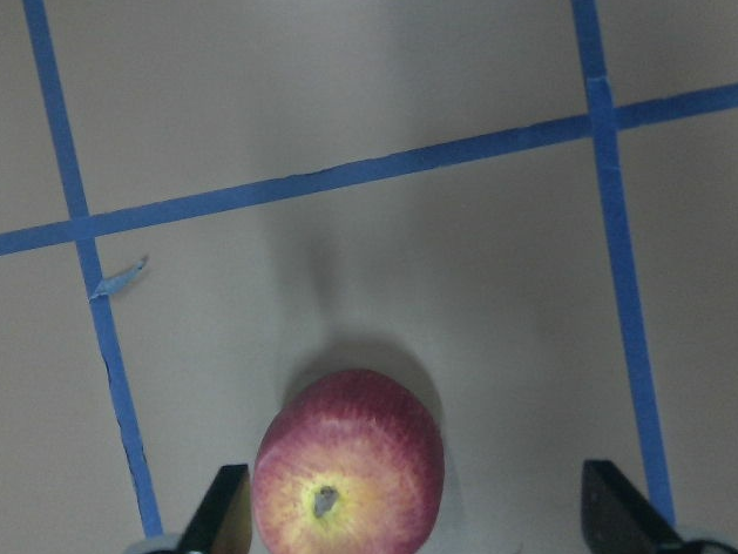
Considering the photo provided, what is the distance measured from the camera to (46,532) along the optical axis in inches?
10.51

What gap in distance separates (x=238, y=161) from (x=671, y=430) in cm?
22.5

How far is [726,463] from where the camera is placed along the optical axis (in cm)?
23.8

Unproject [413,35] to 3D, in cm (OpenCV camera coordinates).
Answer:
(1.9, -10.1, 22.9)

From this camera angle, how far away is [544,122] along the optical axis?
0.749 feet

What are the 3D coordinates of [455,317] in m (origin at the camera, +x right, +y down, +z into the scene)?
(0.039, 0.018, 0.241)

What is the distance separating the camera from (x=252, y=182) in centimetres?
24.1

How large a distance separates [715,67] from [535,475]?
189 millimetres

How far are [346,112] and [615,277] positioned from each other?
0.444 ft

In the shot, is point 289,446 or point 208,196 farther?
point 208,196

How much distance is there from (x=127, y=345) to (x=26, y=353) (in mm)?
50

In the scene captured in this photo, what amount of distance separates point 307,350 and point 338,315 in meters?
0.022

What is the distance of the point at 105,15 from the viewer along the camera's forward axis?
23.9 cm

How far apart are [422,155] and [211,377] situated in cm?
13.9

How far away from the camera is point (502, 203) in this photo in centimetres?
23.4

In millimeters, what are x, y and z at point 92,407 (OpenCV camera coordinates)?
(-132, 62, 259)

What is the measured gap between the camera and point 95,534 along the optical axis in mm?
265

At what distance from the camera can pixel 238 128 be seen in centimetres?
23.9

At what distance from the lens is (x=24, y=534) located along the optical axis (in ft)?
0.880

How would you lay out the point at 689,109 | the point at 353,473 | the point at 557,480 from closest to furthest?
the point at 353,473
the point at 689,109
the point at 557,480

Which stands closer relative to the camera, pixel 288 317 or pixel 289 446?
pixel 289 446

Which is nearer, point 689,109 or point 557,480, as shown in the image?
point 689,109

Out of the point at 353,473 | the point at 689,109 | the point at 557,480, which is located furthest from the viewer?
the point at 557,480
